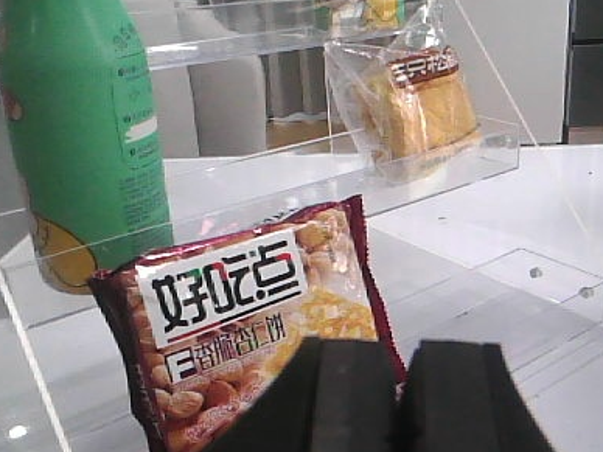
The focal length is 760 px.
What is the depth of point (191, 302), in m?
0.342
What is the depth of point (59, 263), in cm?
35.8
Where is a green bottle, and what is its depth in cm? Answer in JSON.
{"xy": [70, 53], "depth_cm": 32.9}
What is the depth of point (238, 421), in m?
0.088
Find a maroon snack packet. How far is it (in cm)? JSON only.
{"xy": [209, 317], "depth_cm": 34.6}
